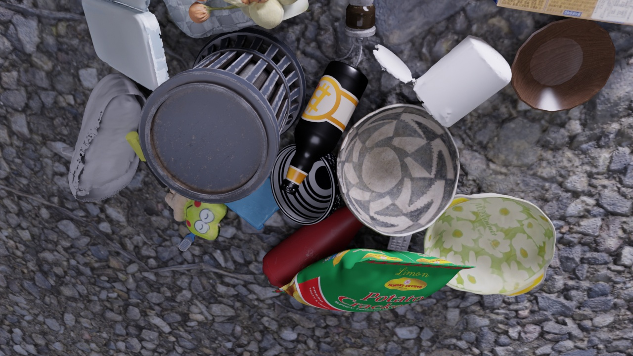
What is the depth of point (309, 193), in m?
0.648
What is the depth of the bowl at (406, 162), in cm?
63.8
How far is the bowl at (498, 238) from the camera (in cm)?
70.0
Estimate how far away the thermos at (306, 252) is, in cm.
74.0
